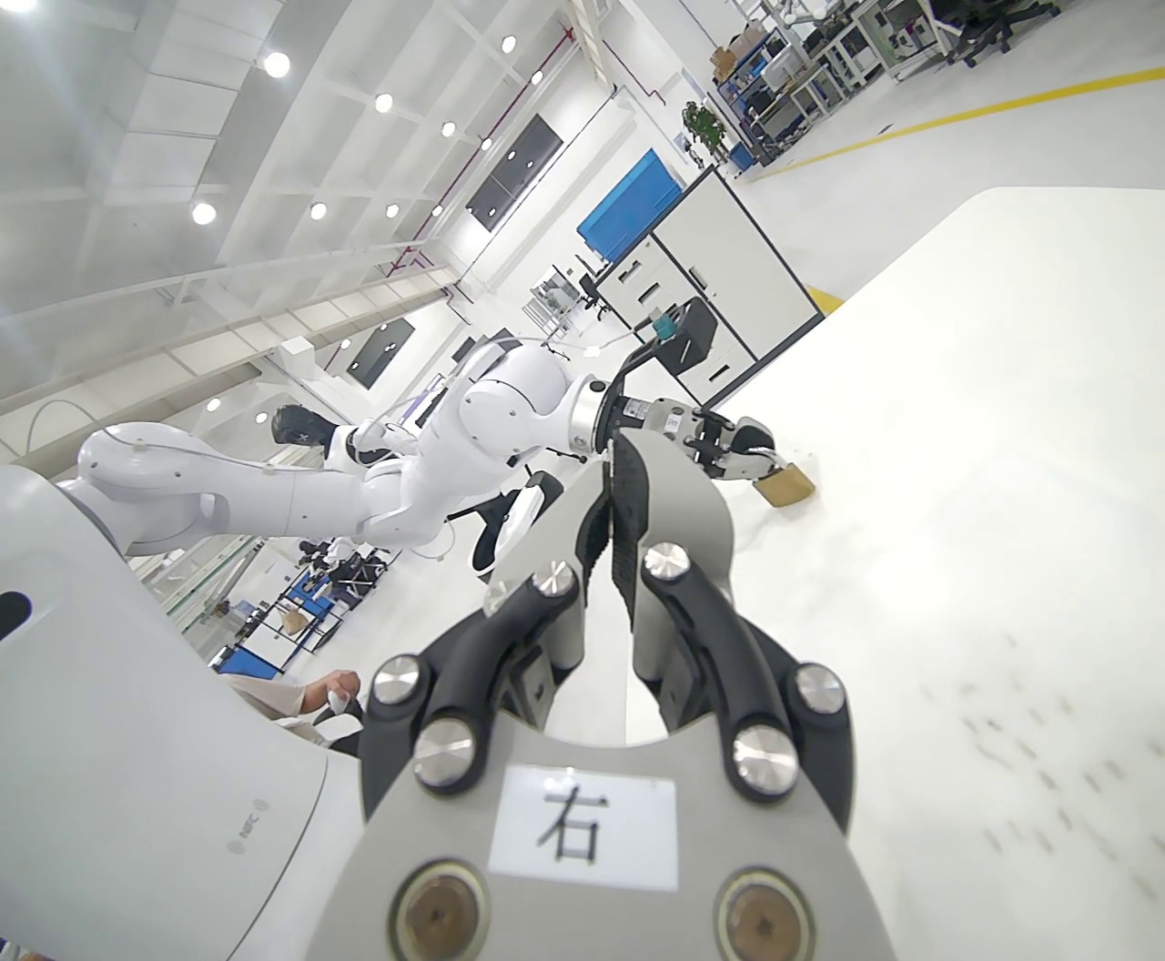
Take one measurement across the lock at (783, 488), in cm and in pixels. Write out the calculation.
Physical size ≈ 4.1 cm
Endpoints: (764, 498), (807, 477)
Size in pixels = √((807 − 764)² + (498 − 477)²) = 48 px
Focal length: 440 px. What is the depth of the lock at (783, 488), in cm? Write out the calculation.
Depth = focal length × physical size ÷ size in pixels = 440 × 4.1 ÷ 48 = 37.6 cm
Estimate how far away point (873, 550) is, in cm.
29.6
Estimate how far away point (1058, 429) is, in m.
0.245
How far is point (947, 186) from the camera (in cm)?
193.3
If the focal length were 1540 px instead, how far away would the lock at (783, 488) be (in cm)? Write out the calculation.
Depth = focal length × physical size ÷ size in pixels = 1540 × 4.1 ÷ 48 = 131.5 cm
